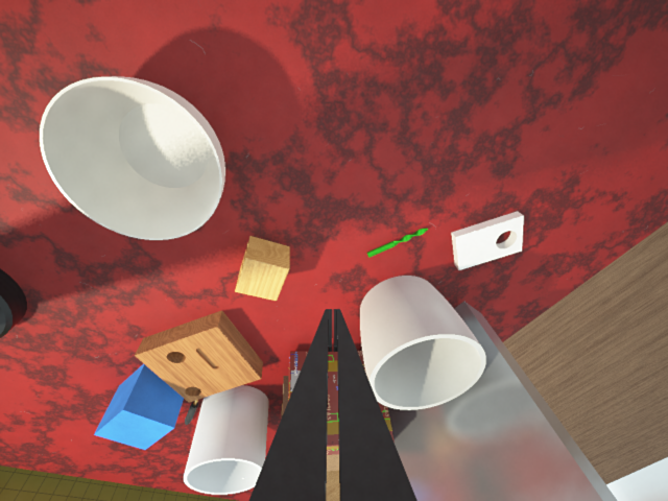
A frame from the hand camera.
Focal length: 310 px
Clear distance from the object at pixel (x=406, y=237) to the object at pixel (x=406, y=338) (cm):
3
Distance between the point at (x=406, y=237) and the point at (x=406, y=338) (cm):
9
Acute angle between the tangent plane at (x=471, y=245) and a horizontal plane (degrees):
0
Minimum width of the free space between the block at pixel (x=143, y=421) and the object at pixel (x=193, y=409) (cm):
2
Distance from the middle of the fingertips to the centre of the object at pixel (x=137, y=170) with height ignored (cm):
12
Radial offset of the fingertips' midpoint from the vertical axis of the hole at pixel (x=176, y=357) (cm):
19
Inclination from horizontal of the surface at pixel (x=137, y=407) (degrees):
89
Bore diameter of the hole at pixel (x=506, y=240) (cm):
2
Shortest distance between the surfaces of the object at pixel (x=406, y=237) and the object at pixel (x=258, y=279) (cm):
7
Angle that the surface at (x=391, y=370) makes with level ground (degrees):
85
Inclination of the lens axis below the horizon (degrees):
57
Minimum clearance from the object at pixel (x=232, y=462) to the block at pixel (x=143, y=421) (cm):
3
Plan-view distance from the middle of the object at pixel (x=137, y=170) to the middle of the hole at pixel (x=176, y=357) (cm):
20
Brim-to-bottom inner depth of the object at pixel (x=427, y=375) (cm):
8
